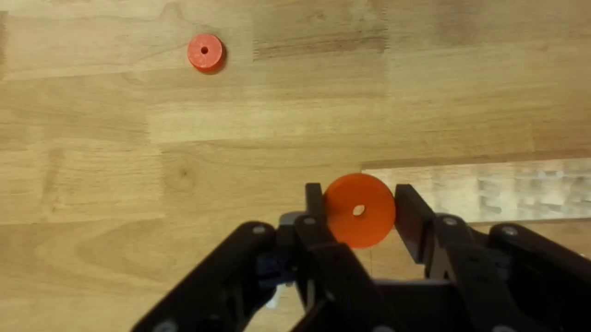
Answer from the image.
Distance of point x=95, y=20 from the lens? Report lengths in cm.

36 cm

How far away from the viewer does the held disc near x=359, y=231 sit? Report lengths in cm.

16 cm

Measure point x=202, y=227 to the held disc near x=359, y=231, straight line. Report lengths in cm.

22 cm

For the log: distance between point x=155, y=237 and point x=569, y=98? Report lengths in cm.

42 cm

Find the distance between point x=506, y=134 and the camera. Report lengths in cm.

32 cm

What's the distance to point x=220, y=149 from the camera position? Report lengths in cm.

34 cm

Between point x=95, y=20 and point x=220, y=149, how far is it? Report lengths in cm.

19 cm

What distance separates point x=439, y=161 from the camera? Report lengths in cm.

33 cm

